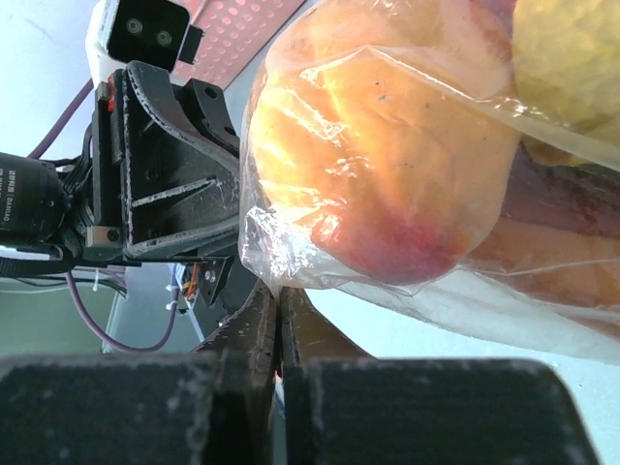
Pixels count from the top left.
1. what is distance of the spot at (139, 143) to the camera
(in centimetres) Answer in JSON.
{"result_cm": 20.1}
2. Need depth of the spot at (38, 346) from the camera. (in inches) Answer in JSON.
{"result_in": 30.3}
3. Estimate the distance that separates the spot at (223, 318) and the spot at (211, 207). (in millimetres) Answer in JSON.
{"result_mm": 275}
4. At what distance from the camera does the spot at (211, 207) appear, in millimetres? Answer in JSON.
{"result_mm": 175}
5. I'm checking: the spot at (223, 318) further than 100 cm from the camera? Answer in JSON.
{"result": false}
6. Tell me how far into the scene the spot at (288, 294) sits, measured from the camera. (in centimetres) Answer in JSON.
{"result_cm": 11.8}
